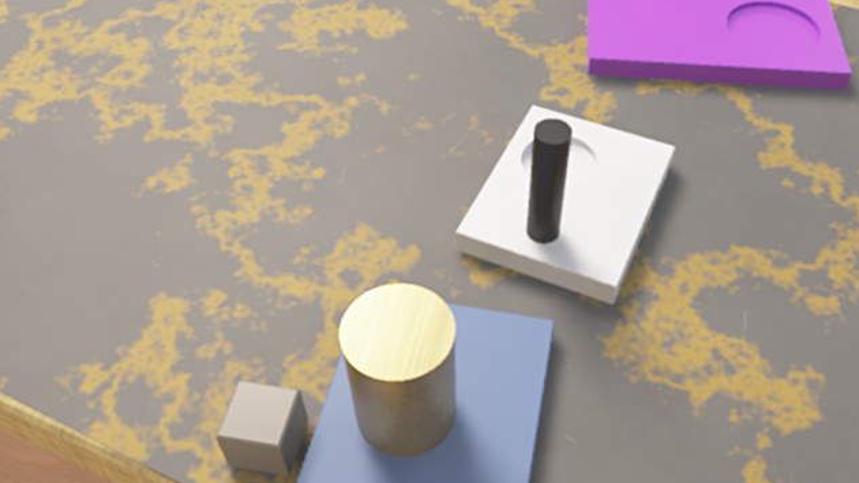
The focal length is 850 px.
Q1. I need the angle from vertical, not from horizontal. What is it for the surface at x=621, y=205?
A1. 90°.

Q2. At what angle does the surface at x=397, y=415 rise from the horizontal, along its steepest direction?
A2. 90°.

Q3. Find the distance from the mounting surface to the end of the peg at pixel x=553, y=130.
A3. 0.054 m.

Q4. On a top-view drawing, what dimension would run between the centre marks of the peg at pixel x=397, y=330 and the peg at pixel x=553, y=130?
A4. 0.093 m.

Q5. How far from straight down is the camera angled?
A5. 40°.

